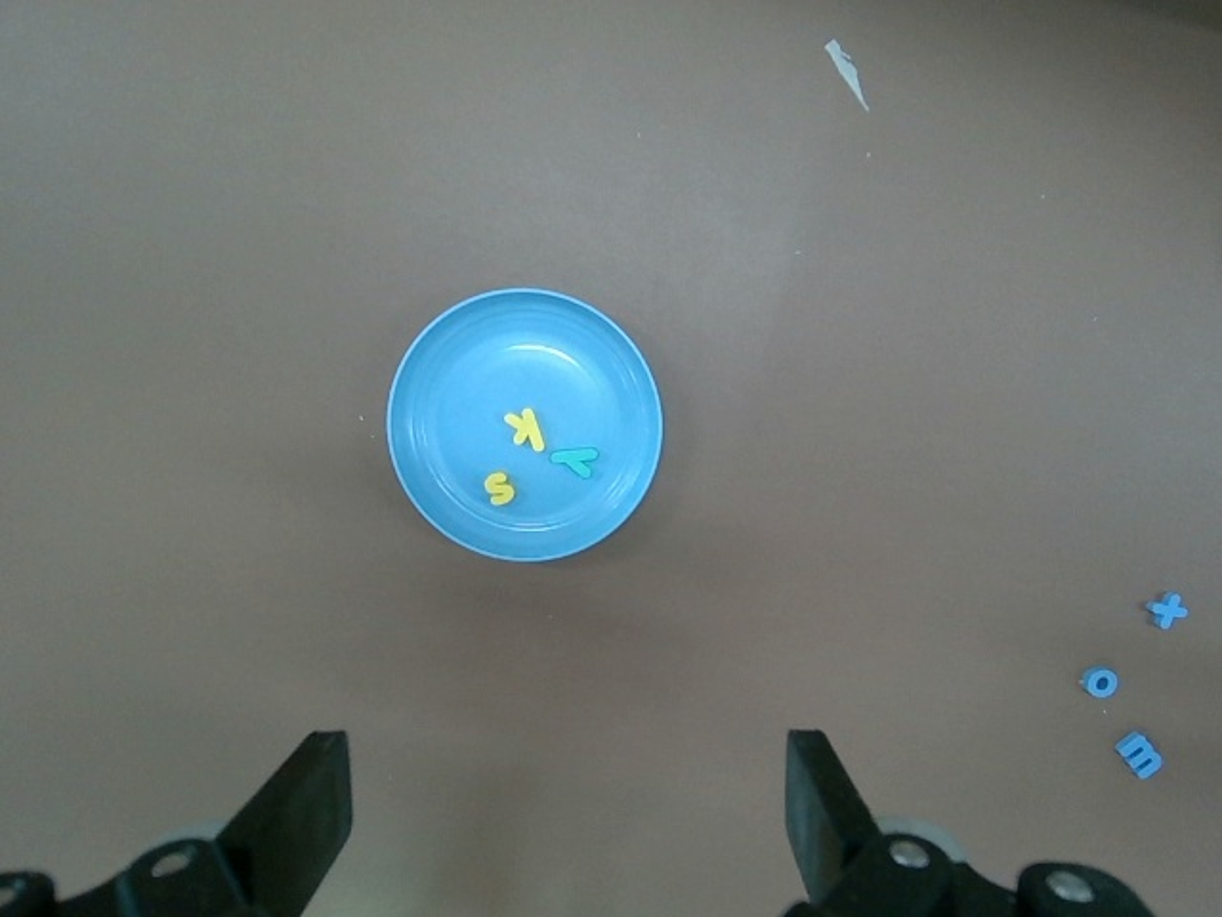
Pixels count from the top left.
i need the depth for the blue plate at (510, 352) 54.5 centimetres
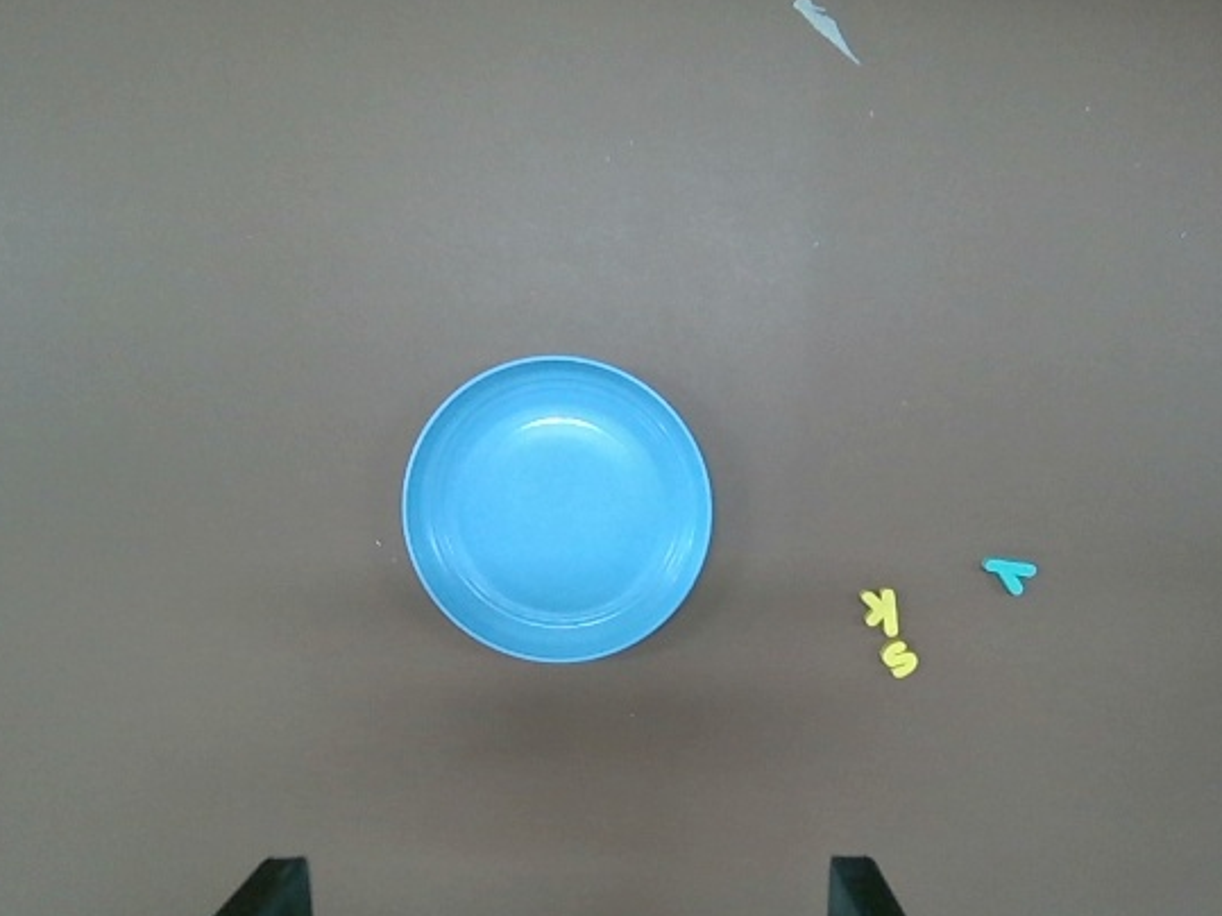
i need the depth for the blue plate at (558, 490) 58.1 centimetres
